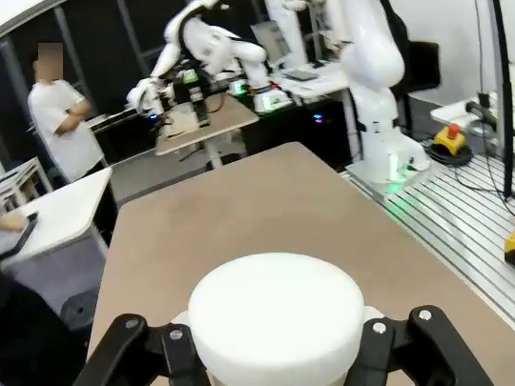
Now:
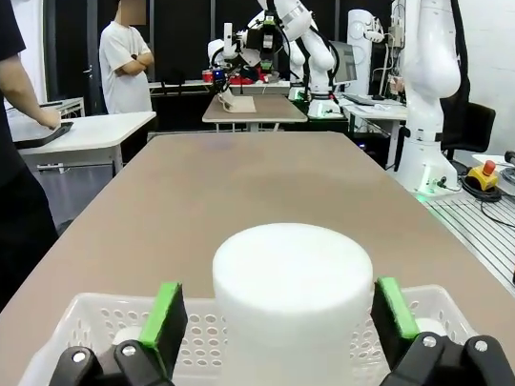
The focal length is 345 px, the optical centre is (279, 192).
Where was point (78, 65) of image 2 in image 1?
[19, 125]
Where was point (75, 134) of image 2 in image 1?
[46, 225]
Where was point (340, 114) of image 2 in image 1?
[289, 100]
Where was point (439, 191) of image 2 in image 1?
[410, 174]
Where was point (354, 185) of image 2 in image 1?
[329, 222]
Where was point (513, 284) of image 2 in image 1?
[505, 263]
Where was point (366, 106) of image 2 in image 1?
[310, 80]
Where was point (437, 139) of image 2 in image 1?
[395, 125]
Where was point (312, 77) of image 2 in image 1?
[249, 74]
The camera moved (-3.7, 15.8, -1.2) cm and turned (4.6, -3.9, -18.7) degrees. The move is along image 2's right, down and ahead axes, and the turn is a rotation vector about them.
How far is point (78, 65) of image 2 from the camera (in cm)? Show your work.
In image 1: (19, 125)
Lens distortion: too large to triangulate
Depth ≈ 444.0 cm
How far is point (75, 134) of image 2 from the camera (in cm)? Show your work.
In image 1: (46, 225)
Lens distortion: too large to triangulate
Depth ≈ 110.5 cm
